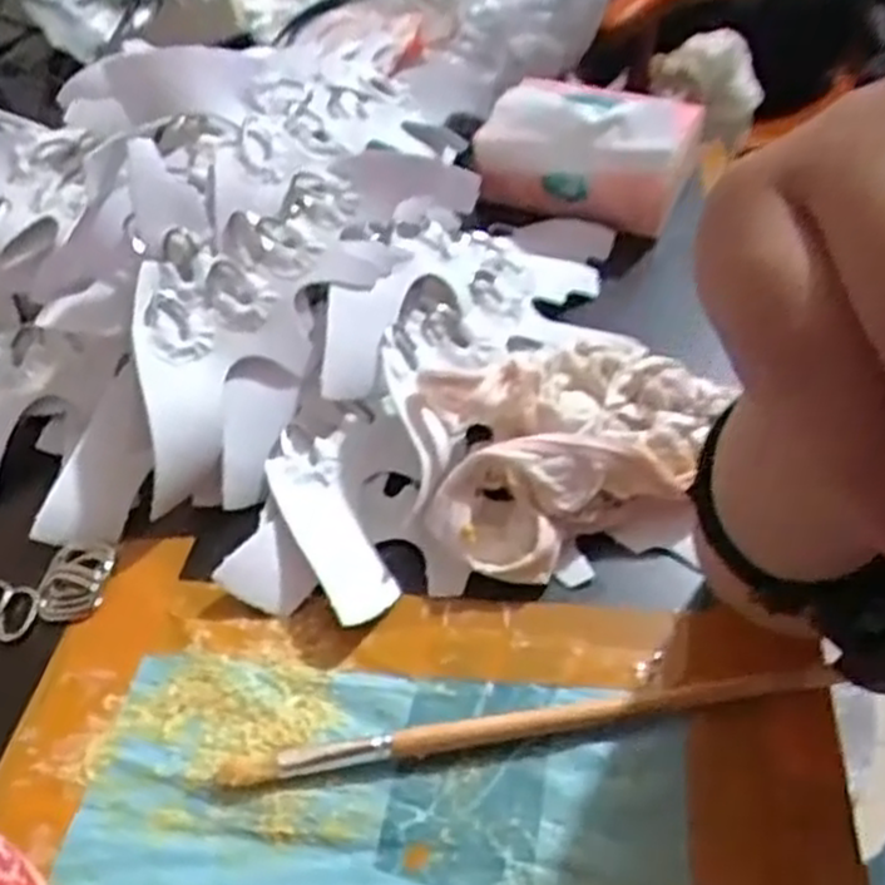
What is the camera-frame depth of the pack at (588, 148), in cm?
62.7
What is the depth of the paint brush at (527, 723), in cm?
38.0
